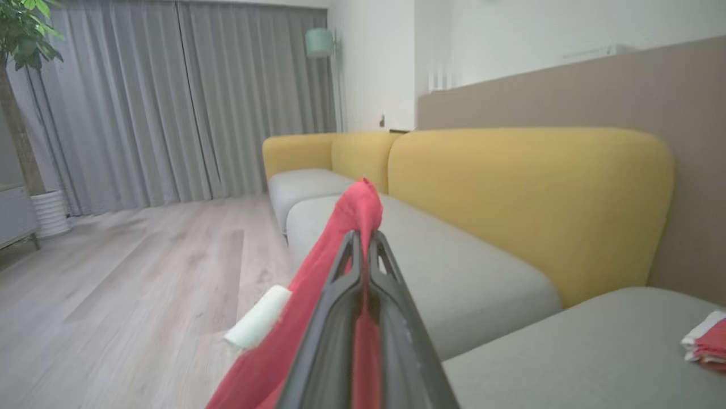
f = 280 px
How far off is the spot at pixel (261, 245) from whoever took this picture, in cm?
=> ~179.2 cm
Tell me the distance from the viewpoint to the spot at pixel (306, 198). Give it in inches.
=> ~61.5 in
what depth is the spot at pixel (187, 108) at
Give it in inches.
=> ~113.4 in
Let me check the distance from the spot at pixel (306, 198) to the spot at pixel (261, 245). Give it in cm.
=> ~50.2 cm
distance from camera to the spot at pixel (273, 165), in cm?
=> ~262.9 cm
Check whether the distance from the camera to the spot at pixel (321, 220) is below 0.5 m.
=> No
